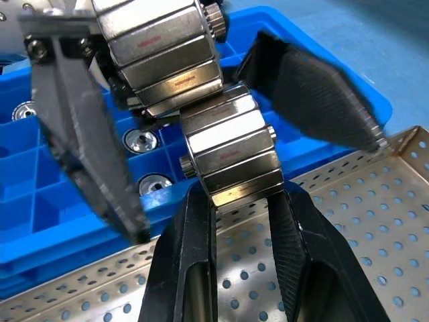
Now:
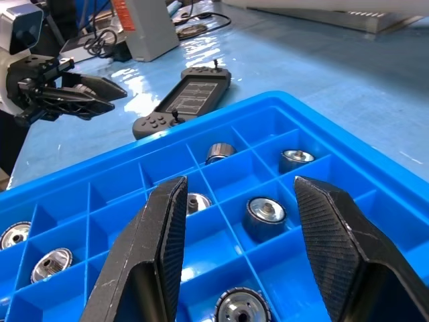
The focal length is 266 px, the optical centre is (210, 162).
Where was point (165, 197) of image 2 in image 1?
on the gripper
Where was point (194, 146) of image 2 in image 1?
hidden
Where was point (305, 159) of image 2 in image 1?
hidden
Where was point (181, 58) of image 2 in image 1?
out of view
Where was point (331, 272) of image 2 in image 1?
on the gripper
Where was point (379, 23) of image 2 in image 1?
out of view
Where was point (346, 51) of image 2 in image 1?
out of view
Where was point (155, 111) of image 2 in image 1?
hidden
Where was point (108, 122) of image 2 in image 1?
hidden
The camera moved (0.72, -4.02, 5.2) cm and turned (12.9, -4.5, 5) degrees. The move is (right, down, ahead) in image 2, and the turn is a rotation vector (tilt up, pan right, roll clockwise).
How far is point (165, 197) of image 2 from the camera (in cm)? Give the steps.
Same point in image 1: it moves with the camera, so can't triangulate
Estimated depth ~ 8.1 cm
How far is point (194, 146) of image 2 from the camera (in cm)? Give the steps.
Same point in image 1: hidden, so can't triangulate
Estimated depth ~ 27.2 cm
